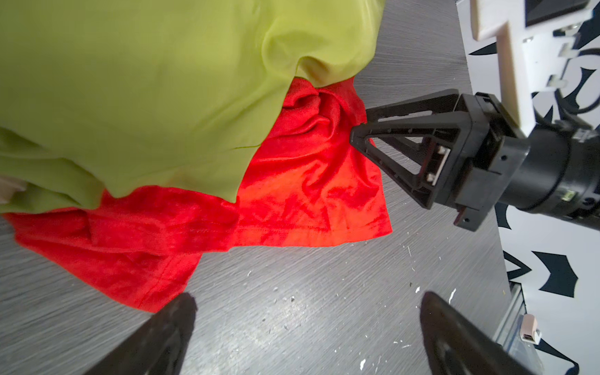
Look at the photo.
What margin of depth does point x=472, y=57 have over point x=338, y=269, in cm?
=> ~31.3 centimeters.
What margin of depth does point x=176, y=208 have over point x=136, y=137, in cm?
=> ~6.4 centimeters.
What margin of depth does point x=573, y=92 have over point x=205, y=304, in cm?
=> ~27.4 centimeters.
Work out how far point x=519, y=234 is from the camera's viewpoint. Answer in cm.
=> ~59.7 centimeters.
